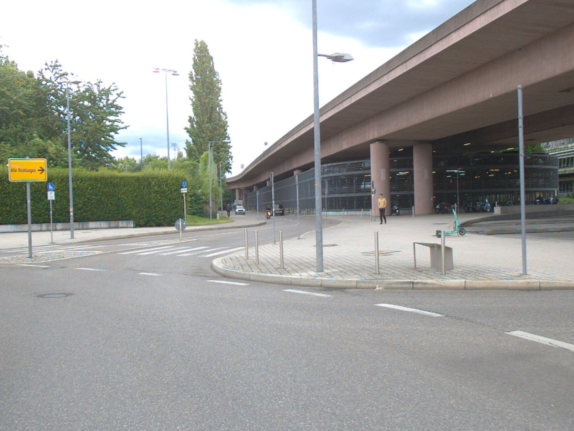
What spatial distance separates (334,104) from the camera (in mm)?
63627

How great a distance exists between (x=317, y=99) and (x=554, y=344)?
8.88 metres

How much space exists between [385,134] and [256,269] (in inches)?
1864

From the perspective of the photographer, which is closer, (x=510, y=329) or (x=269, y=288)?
(x=510, y=329)

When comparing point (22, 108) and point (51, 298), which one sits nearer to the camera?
point (51, 298)

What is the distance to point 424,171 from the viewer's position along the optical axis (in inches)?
2583

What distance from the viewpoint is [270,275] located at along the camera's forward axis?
14600mm

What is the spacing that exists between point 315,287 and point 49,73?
39996 mm

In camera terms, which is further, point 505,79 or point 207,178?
point 207,178

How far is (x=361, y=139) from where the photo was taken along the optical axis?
68771 mm

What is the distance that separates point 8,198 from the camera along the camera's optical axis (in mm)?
39738

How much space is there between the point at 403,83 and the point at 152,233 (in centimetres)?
2284

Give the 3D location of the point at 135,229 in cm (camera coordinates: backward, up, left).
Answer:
(-4304, -94, 1056)

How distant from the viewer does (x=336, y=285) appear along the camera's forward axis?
43.3 feet

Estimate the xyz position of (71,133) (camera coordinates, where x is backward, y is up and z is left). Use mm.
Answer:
(-45953, 5840, 16019)

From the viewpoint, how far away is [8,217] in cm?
4018

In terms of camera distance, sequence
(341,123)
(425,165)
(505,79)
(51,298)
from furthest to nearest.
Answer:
1. (341,123)
2. (425,165)
3. (505,79)
4. (51,298)

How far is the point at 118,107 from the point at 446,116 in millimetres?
26000

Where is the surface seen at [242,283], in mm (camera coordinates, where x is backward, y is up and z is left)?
(-14246, -1501, 1035)

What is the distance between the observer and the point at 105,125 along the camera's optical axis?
150ft

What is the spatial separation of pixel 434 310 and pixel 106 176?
37286 mm

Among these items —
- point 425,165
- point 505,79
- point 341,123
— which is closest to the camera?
point 505,79

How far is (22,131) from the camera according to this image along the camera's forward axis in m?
44.7
